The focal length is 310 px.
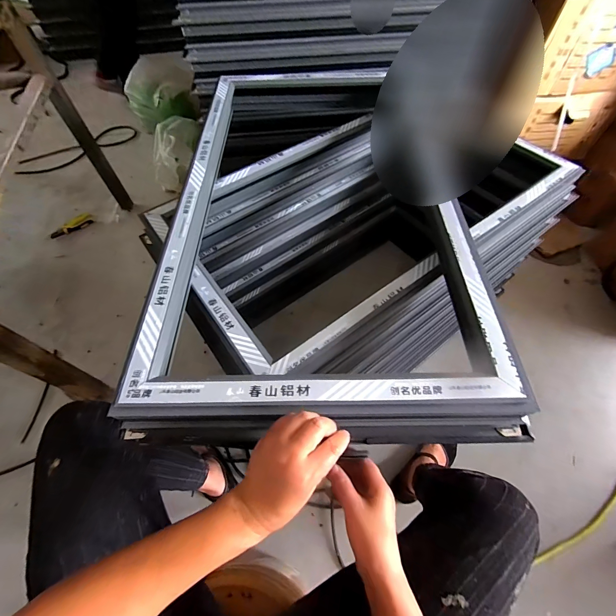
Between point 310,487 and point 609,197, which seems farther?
point 609,197

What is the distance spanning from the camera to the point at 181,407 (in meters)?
0.361

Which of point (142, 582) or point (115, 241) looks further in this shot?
point (115, 241)

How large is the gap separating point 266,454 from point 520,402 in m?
0.292

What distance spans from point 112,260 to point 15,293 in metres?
0.347

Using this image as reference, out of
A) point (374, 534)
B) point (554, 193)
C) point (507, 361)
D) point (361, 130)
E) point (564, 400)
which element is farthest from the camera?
point (564, 400)

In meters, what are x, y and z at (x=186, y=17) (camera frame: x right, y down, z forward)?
(-0.316, -0.752, 0.806)

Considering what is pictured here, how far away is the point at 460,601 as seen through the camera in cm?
34.3

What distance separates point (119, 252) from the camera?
1.335 m

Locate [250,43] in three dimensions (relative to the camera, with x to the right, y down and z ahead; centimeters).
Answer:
(-16.4, -75.4, 88.6)

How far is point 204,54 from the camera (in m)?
0.879

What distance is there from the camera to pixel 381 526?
0.336 m

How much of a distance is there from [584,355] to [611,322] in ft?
0.725

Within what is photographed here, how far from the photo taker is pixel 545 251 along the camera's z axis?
1.241 meters

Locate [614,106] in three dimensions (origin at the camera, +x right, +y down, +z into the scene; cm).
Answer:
(102.9, -67.7, 104.4)

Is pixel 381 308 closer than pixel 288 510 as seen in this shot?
No

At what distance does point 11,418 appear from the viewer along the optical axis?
3.146ft

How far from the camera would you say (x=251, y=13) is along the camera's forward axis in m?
0.835

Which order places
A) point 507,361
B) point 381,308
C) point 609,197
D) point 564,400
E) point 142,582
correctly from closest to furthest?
point 142,582 < point 507,361 < point 381,308 < point 564,400 < point 609,197

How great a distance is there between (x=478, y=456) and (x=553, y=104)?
1100 millimetres

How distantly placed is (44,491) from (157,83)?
184.6cm

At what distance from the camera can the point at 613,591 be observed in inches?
32.48

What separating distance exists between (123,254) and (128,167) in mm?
629
